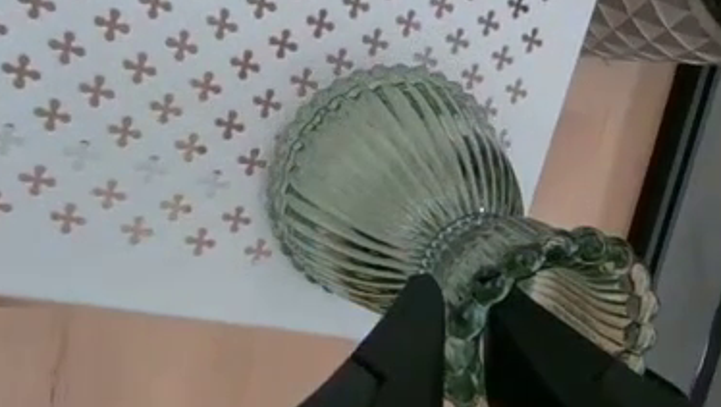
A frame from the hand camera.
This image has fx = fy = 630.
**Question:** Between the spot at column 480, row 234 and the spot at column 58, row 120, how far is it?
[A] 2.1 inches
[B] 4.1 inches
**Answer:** [B]

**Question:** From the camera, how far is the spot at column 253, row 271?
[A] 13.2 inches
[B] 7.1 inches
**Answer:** [B]

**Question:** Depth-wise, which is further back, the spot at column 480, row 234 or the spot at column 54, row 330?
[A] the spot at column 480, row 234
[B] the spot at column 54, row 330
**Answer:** [B]

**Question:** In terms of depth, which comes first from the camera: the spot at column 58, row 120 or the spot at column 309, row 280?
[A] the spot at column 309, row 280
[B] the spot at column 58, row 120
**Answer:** [B]

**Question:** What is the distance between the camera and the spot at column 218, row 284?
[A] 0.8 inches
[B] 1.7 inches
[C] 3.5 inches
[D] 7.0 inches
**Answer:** [D]

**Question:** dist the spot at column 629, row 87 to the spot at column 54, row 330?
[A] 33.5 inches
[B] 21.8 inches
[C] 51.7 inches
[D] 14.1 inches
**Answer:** [D]

